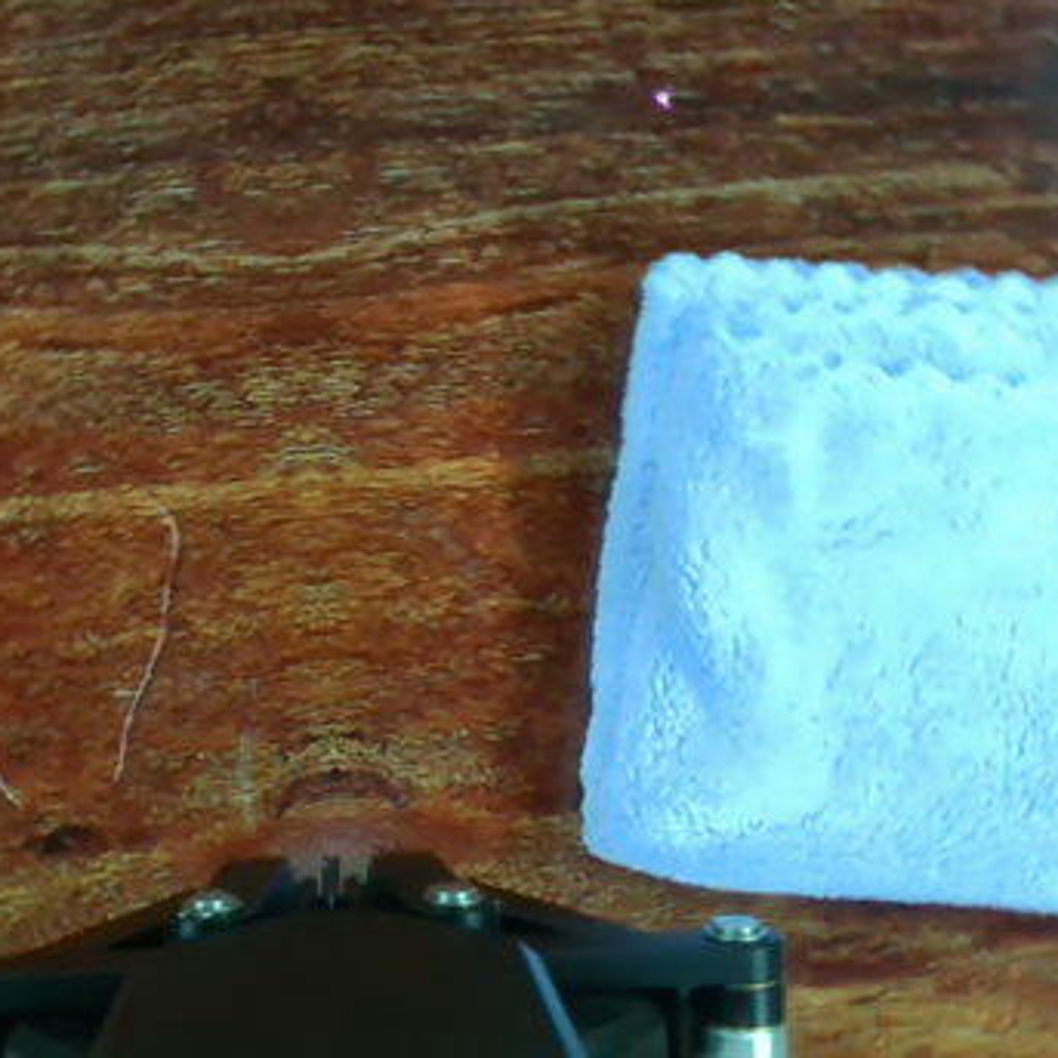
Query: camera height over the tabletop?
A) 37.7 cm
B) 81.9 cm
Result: A) 37.7 cm
